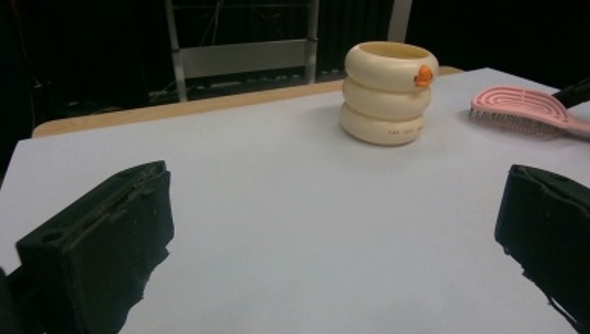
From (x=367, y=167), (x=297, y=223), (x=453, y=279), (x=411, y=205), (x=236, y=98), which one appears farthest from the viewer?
(x=236, y=98)

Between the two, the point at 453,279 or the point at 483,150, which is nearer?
the point at 453,279

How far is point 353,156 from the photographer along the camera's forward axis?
14.25 inches

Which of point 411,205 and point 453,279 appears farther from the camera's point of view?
point 411,205

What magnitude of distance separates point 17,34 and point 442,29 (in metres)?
1.661

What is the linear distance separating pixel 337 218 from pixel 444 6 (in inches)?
56.23

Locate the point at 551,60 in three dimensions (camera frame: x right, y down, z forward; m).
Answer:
(0.865, -0.361, 1.087)

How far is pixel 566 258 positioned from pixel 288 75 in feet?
7.684

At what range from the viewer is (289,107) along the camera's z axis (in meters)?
0.473

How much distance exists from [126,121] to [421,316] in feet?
1.406

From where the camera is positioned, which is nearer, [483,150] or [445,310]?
[445,310]

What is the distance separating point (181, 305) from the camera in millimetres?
204

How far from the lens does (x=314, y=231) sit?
262mm

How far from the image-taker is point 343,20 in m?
2.244

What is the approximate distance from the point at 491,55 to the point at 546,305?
4.242ft

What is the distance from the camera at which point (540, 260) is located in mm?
75

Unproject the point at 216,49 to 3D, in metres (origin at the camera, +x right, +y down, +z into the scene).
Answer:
(-0.399, -0.598, 1.686)

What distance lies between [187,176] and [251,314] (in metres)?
0.164

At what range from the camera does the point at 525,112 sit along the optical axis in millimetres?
418

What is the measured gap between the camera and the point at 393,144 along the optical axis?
1.240 feet

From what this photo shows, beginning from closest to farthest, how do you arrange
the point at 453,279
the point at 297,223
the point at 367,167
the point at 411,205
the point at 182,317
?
1. the point at 182,317
2. the point at 453,279
3. the point at 297,223
4. the point at 411,205
5. the point at 367,167

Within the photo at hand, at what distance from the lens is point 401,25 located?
2.305m

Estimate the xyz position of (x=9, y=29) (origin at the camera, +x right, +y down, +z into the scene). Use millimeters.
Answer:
(-1000, -483, 1177)
